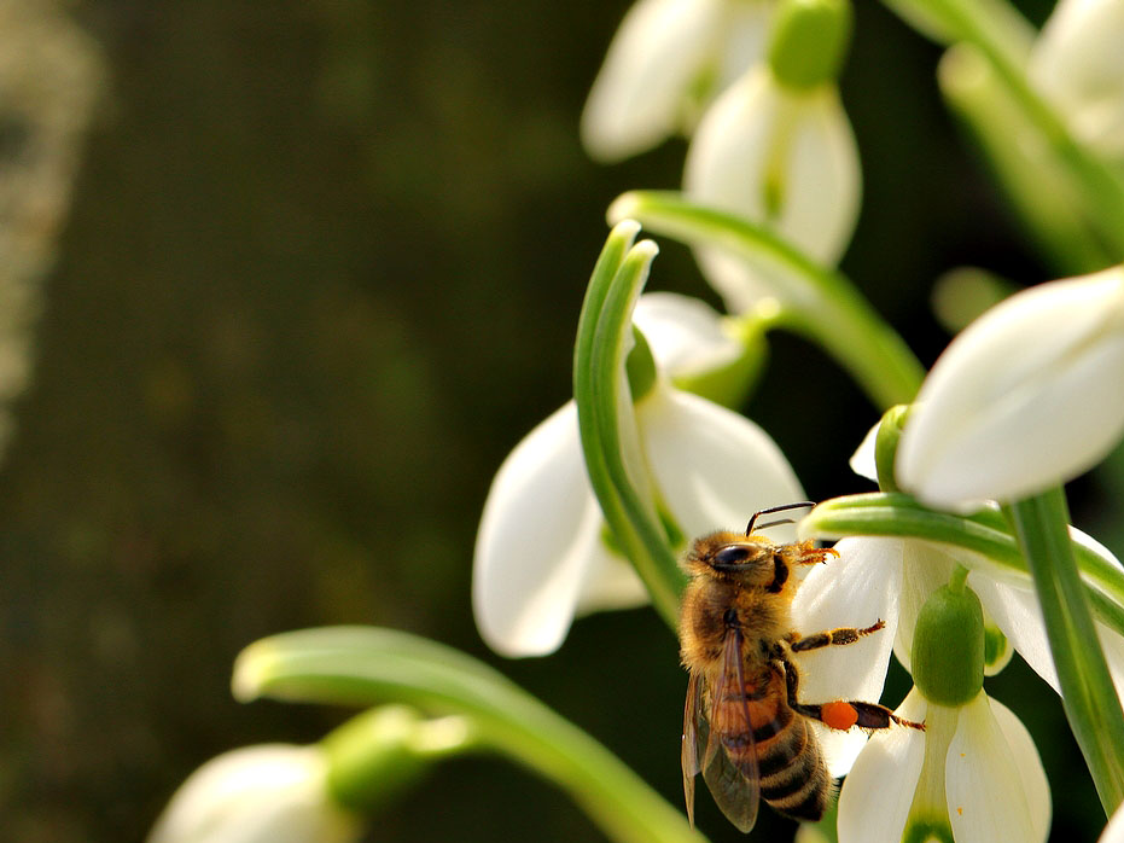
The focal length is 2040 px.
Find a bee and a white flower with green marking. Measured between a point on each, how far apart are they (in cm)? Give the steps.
Bee: pixel (757, 678), depth ~ 10.5 cm
White flower with green marking: pixel (566, 513), depth ~ 10.4 cm
Offset in the image plane ~ 1.3 cm
Depth offset = 10.5 - 10.4 = 0.1 cm
Total distance = sqrt(offset in the image plane**2 + depth offset**2) = sqrt(1.3**2 + 0.1**2) = 1.3 cm
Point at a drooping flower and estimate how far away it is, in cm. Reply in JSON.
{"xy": [953, 791], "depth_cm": 9.1}
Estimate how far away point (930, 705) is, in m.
0.092
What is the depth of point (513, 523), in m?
0.104
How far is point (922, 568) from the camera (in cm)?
9.7
